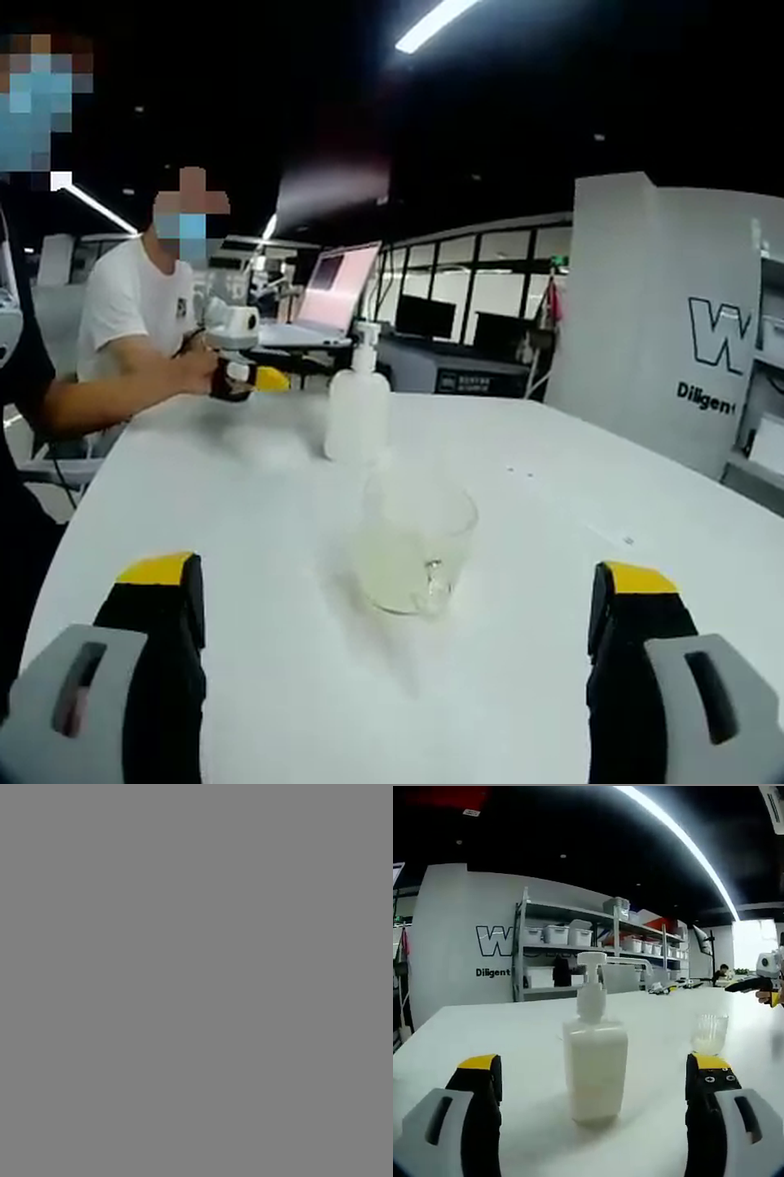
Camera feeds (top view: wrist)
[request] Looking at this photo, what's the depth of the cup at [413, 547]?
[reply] approx. 0.192 metres
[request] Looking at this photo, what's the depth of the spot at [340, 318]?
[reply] approx. 0.746 metres
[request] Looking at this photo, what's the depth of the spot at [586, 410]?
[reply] approx. 2.411 metres
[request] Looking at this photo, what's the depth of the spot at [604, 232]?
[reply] approx. 2.168 metres
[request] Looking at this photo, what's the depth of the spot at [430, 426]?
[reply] approx. 0.694 metres
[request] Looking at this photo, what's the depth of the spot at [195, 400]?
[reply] approx. 0.591 metres
